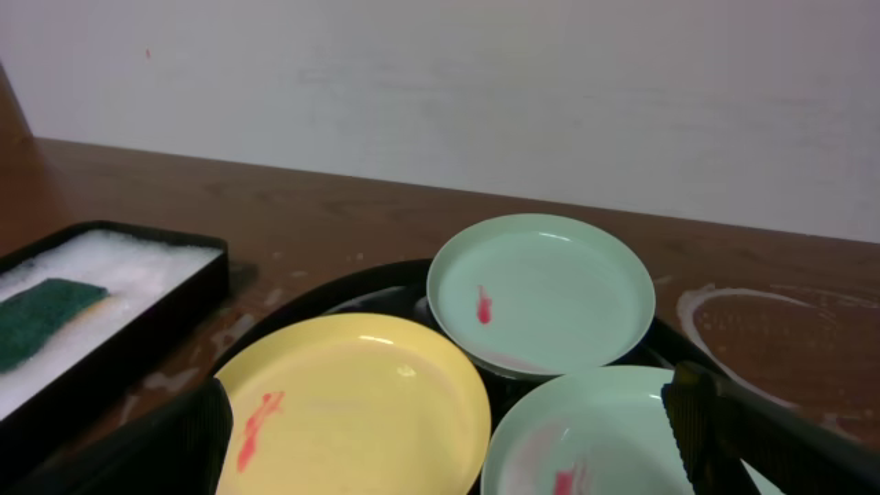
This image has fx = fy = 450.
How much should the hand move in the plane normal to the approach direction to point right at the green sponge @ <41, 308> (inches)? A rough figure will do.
In the gripper frame, pointing the fingers straight at the green sponge @ <41, 308> calls for a shift of 12 inches to the left and 5 inches down.
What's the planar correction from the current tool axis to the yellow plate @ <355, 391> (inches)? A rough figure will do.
Go 2 inches to the left and 6 inches down.
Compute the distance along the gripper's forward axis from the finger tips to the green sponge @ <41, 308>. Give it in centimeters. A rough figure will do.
The green sponge @ <41, 308>: 22 centimeters.
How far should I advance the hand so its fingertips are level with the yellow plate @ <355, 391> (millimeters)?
Roughly 165 millimeters.
